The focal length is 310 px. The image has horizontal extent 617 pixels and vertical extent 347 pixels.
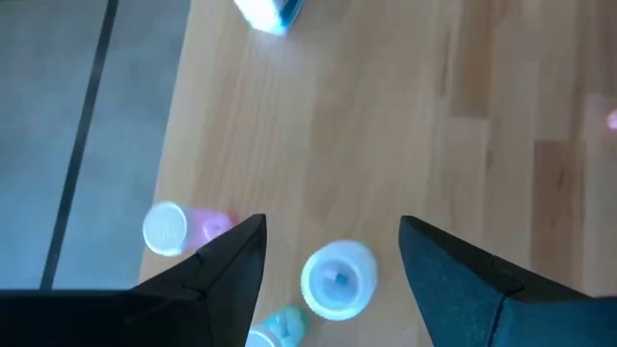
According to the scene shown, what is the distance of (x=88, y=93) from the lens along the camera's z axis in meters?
1.472

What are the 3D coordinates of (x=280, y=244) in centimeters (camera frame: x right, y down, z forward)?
(-2.0, 4.5, 20.7)

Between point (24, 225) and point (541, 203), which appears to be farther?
point (24, 225)

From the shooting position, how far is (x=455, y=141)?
332 mm

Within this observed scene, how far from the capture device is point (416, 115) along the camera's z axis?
0.653ft

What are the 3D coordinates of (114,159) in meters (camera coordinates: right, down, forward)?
(-0.874, -0.075, 1.378)

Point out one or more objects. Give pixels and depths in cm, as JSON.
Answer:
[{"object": "white-capped bottle", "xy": [336, 280], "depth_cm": 13.8}]

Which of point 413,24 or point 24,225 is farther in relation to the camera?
point 24,225

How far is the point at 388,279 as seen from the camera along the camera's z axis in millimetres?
188

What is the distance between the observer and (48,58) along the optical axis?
1.567 metres

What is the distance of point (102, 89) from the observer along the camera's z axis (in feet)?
4.772

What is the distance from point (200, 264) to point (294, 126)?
15.8 cm

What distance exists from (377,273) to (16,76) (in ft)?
7.139

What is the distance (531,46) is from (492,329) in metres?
0.370

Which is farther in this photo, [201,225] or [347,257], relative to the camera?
[201,225]

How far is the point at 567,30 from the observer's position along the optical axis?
321mm

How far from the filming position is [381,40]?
0.212 meters

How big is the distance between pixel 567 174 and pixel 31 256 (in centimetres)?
192.9
